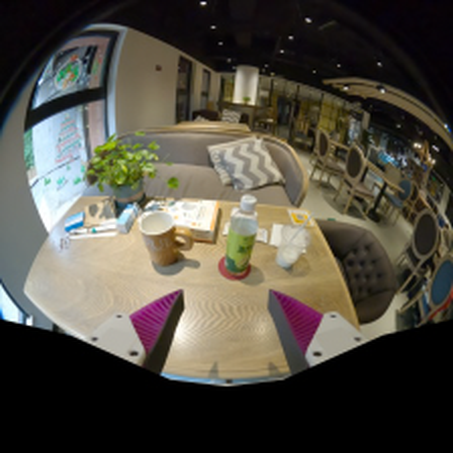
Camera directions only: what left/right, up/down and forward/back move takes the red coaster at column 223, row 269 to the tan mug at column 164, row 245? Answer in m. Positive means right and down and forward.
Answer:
-0.138, -0.072, -0.068
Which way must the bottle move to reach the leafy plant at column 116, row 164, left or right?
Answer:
left
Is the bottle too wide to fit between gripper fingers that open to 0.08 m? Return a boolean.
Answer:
false
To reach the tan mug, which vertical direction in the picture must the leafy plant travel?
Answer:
down
